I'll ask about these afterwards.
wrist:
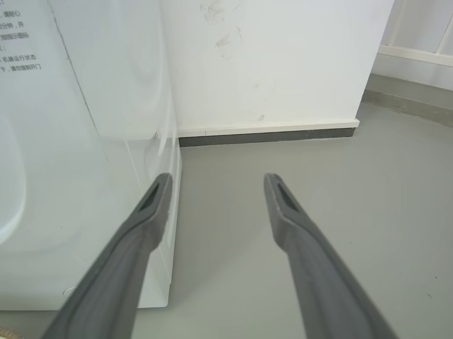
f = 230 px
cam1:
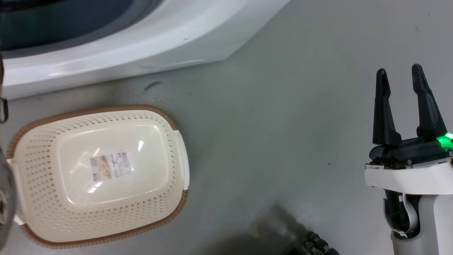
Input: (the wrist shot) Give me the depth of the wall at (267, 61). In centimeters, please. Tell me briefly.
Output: Roughly 73.0 centimetres from the viewpoint.
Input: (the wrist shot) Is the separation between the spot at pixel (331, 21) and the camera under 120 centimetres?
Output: yes
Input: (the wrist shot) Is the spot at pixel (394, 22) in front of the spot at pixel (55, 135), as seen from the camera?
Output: no
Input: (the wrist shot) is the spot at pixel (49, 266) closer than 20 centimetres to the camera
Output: no
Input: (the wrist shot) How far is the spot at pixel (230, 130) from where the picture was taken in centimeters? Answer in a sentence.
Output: The depth is 86.4 centimetres.
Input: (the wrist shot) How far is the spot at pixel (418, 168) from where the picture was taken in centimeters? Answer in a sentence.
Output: That's 78.1 centimetres.
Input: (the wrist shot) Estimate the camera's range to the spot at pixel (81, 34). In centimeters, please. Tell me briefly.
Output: About 17.5 centimetres.
